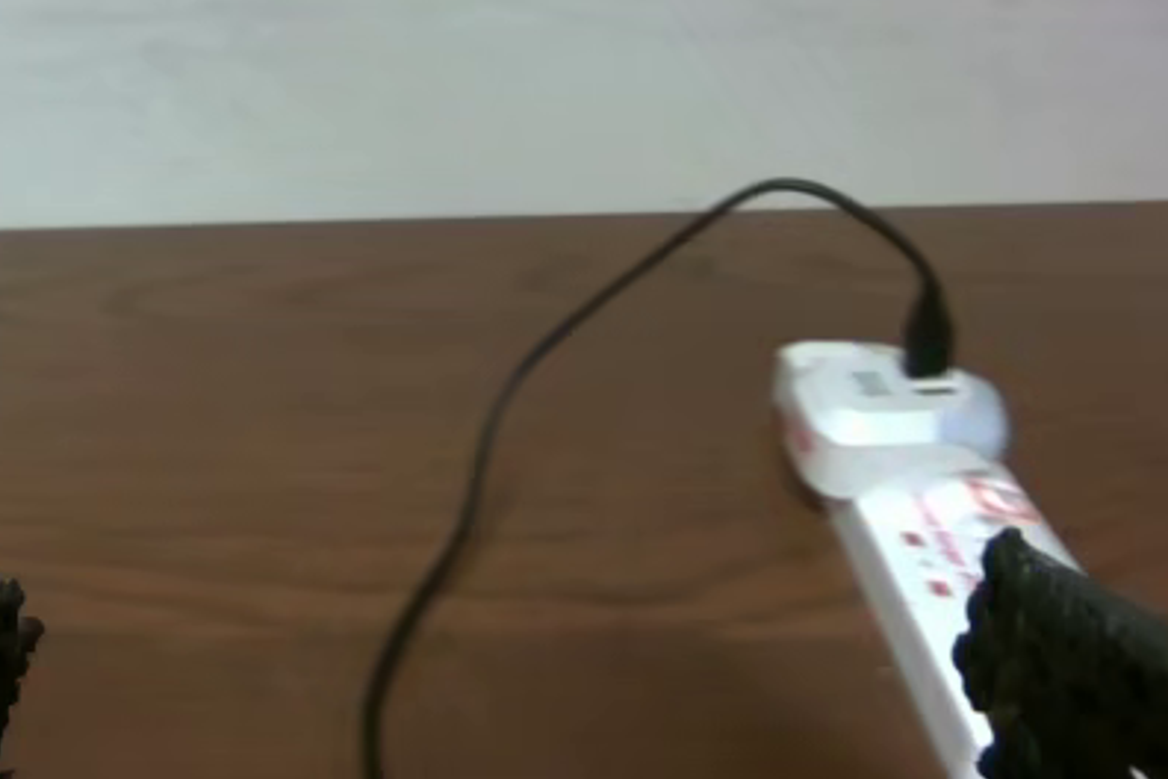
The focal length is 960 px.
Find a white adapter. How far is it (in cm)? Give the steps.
Pixel: (892, 435)
Edges: (865, 589), (1029, 508)
Apparent size = √((1029 - 865)² + (589 - 508)²) = 183 px
Actual size ≈ 6.4 cm
Distance = focal length · actual size / apparent size = 960 · 6.4 / 183 = 33.6 cm
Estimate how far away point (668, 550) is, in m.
0.352
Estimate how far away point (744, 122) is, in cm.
59.5
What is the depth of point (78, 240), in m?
0.626
